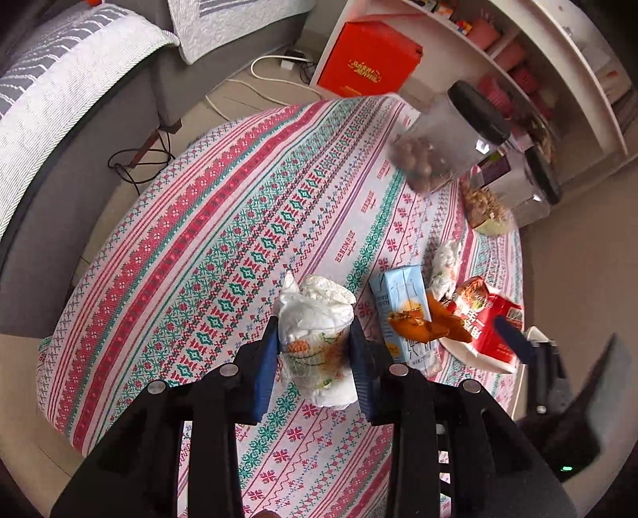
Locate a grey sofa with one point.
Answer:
(80,100)

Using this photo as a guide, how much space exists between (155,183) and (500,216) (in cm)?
47.4

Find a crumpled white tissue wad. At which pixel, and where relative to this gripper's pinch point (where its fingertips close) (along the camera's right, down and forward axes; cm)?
(315, 327), offset (0.1, -0.7, -2.5)

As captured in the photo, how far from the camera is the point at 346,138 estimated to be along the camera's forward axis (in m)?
0.32

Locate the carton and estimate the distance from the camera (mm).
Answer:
(403, 303), 227 mm

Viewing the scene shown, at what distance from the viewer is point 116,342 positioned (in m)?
0.16

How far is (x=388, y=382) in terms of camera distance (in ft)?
0.23

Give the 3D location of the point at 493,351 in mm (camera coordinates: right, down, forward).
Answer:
(223, 110, 231)

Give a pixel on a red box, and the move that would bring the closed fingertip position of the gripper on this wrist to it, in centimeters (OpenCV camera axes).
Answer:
(371,60), offset (18.4, -69.1, 44.0)

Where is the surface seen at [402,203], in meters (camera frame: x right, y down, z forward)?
(0.120, -0.083, 0.313)

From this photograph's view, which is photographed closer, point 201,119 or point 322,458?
point 322,458

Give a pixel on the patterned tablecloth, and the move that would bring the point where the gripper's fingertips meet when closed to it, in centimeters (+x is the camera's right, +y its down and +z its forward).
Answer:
[199, 247], offset (-10.7, -5.0, 8.2)

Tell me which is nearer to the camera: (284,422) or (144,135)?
(284,422)

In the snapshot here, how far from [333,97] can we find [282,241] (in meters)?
0.76

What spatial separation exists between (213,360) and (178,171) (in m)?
0.20

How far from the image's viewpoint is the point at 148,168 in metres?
0.47

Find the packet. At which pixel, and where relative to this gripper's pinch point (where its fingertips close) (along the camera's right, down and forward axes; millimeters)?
[487, 319], offset (224, 37, 124)

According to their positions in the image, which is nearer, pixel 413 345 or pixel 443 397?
pixel 443 397

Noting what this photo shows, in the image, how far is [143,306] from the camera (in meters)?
0.18

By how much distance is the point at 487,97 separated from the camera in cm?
62.8

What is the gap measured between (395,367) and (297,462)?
0.646 feet

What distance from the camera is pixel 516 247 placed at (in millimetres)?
389

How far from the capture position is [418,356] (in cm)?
21.6
